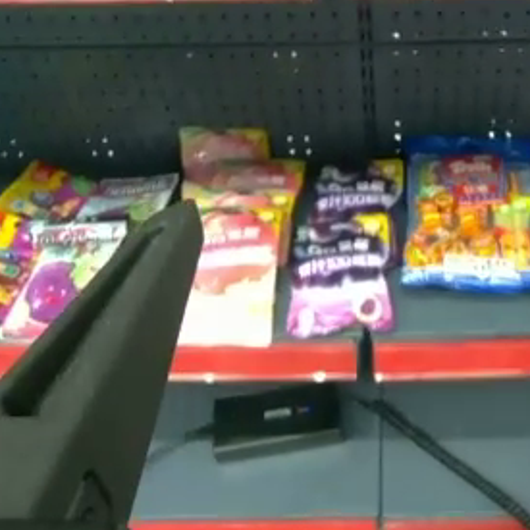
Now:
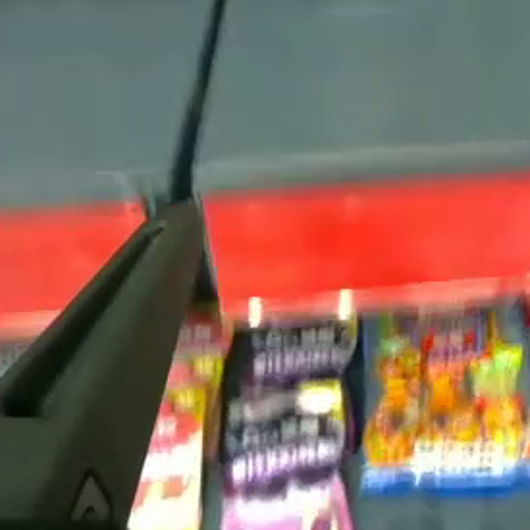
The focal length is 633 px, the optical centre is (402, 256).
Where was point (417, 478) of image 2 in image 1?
[444, 281]
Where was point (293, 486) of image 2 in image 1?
[348, 279]
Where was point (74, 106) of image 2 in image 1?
out of view
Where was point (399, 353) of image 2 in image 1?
[436, 196]
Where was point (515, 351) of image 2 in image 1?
[529, 200]
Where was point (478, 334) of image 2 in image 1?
[501, 187]
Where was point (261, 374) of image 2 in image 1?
[323, 210]
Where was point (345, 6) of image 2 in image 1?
out of view
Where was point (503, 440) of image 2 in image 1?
[515, 257]
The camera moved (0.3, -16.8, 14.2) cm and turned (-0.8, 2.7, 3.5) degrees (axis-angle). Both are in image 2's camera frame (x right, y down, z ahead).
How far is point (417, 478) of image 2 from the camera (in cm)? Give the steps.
In image 1: (444, 281)
Lens distortion: small
Without the rotation = (444, 281) rotated by (0.8, -2.7, -3.5) degrees = (415, 270)
Disparity in y = 270 - 478 = -208 px
Pixels from centre = 270 - 256 = 14 px
Depth = (focal length × move down - pixels from centre × move ahead) / disparity = (633 × (-16.8) - 14 × 14.2) / (-208) = (-10634.4 - 198.8) / (-208) = -10833.2 / (-208) = 52.1 cm
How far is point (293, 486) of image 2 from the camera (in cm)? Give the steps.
In image 1: (348, 279)
Lens distortion: small
Without the rotation = (348, 279) rotated by (0.8, -2.7, -3.5) degrees = (319, 274)
Disparity in y = 274 - 486 = -212 px
Pixels from centre = 274 - 256 = 18 px
Depth = (focal length × move down - pixels from centre × move ahead) / disparity = (633 × (-16.8) - 18 × 14.2) / (-212) = (-10634.4 - 255.6) / (-212) = -10890 / (-212) = 51.4 cm
